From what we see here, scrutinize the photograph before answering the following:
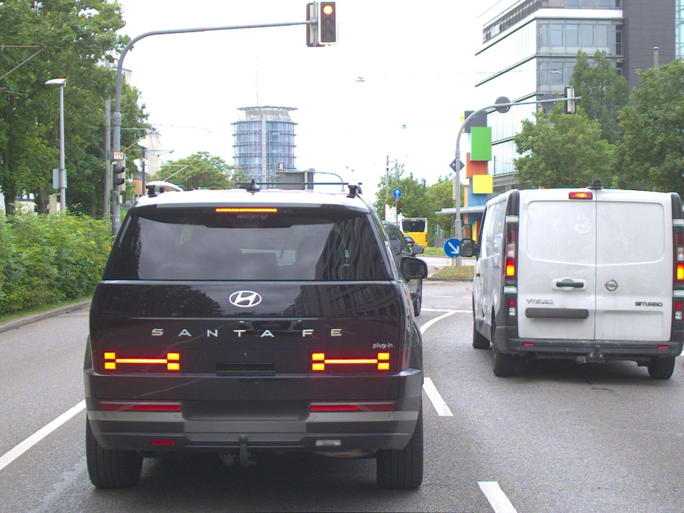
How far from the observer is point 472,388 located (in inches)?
551

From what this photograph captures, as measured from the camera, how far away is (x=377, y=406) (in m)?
7.34

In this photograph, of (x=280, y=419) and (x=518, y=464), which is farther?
(x=518, y=464)

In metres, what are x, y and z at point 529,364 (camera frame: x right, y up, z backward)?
(1.89, -1.09, -14.83)

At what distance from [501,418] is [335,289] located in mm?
4919

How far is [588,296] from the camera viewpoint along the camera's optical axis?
14.2m

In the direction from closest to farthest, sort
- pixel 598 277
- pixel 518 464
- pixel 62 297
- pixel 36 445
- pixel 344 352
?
pixel 344 352, pixel 518 464, pixel 36 445, pixel 598 277, pixel 62 297

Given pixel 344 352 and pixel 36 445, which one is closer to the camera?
pixel 344 352

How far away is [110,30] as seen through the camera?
52.6 m

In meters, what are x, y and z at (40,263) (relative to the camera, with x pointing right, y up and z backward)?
(-5.13, -0.11, -24.92)

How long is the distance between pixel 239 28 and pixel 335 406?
26.0m

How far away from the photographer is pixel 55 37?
166 feet

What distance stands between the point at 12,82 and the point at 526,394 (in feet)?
117

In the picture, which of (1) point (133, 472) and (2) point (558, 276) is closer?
(1) point (133, 472)

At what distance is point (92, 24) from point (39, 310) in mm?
29104

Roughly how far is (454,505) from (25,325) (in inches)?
632

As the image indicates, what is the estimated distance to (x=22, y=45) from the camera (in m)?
46.6

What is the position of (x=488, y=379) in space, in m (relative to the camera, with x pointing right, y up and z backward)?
(1.51, -1.26, -15.08)

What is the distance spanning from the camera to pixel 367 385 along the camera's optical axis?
7351 mm

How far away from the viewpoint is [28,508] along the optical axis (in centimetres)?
808

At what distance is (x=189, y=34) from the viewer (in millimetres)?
32884

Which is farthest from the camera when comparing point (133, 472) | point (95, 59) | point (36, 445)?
point (95, 59)

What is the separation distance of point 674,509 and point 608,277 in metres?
6.22
